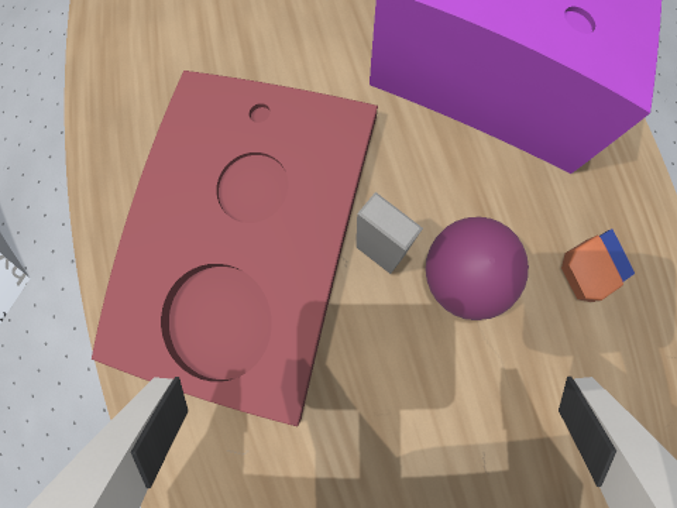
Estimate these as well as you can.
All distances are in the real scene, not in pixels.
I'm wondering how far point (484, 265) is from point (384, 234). 3.9 centimetres
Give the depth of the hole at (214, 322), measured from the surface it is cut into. 0.9 centimetres
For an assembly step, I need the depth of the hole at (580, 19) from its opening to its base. 0.3 centimetres
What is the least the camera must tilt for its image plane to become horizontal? 10°
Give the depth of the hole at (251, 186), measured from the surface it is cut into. 0.3 centimetres
